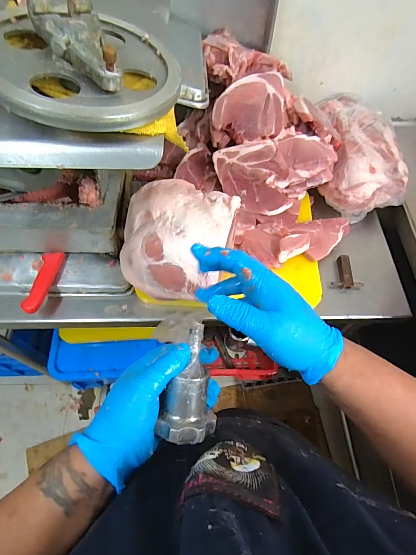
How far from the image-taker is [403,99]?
0.876 m

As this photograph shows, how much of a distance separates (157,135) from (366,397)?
327 mm

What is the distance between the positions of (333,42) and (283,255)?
21.39 inches

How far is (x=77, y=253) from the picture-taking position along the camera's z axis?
675 millimetres

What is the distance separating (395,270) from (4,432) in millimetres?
1469

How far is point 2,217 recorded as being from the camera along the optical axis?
0.601 meters

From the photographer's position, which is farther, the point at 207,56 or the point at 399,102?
the point at 399,102

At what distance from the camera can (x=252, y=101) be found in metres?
0.672

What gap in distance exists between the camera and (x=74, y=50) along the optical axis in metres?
0.317

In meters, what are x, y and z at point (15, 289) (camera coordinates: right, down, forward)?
(-0.404, 0.029, 0.651)

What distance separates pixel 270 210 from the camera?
2.269 ft

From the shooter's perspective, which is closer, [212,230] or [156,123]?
[156,123]

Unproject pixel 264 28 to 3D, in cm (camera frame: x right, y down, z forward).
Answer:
(12.6, -54.9, 72.3)

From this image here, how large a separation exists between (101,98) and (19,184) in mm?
381

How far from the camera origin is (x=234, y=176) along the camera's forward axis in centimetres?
67.5

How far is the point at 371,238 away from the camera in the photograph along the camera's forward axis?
767mm

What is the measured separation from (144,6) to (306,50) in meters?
0.474

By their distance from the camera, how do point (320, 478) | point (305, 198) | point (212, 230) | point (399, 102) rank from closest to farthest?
point (320, 478)
point (212, 230)
point (305, 198)
point (399, 102)

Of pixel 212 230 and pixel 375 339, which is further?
pixel 375 339

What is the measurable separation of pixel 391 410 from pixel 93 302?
55.7cm

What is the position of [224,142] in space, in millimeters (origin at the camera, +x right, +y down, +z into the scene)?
(36, -294, 704)

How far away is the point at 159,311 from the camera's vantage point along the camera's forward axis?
2.116ft

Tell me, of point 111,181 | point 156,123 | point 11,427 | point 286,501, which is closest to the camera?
point 286,501
